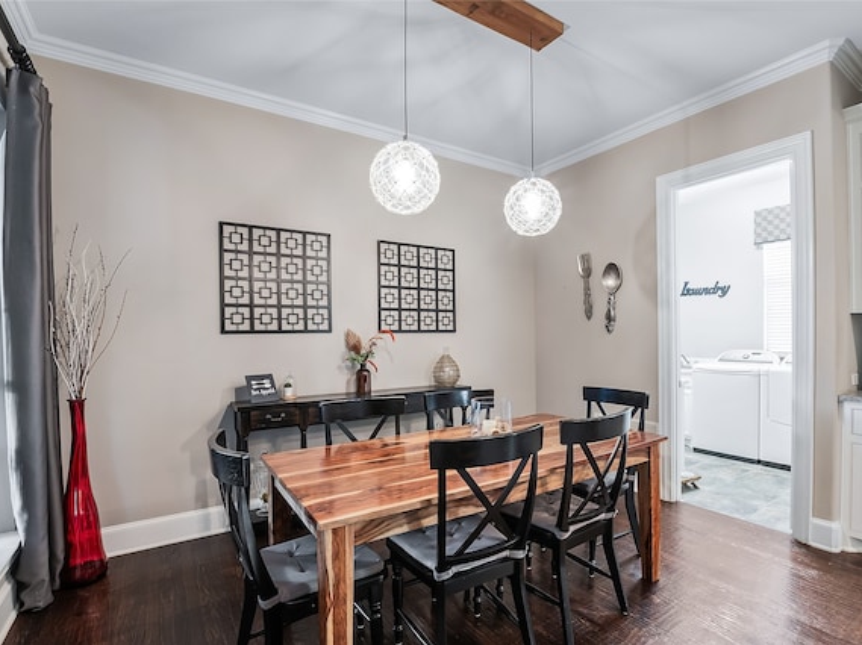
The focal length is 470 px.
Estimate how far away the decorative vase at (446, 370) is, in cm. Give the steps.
Endpoints: (446, 348), (446, 388)
Physical span ≈ 34.6 cm
Span in the image = 388 - 348 = 40 px
Distance = focal length * physical span / span in the image = 470 * 34.6 / 40 = 406.6 cm
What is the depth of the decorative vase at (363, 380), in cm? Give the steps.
Endpoints: (363, 364), (363, 397)
Physical span ≈ 25.7 cm
Span in the image = 397 - 364 = 33 px
Distance = focal length * physical span / span in the image = 470 * 25.7 / 33 = 366.0 cm
